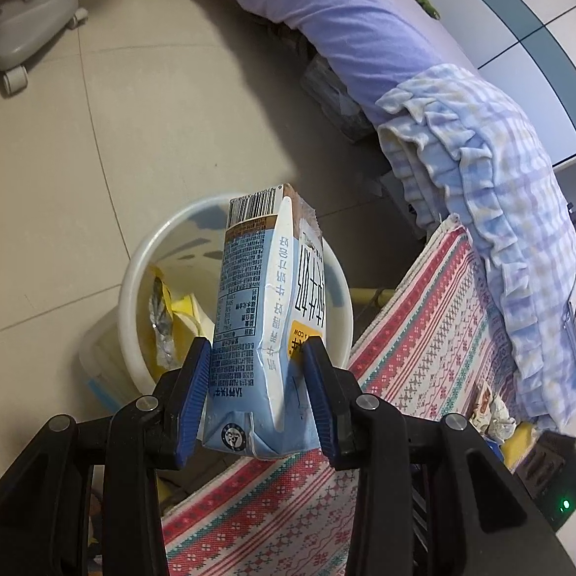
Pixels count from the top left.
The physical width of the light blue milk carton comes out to 4.2 centimeters.
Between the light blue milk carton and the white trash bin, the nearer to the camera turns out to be the light blue milk carton.
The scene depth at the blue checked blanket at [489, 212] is 35.0 centimeters.
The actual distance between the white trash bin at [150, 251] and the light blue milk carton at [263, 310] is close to 11.4 centimeters.
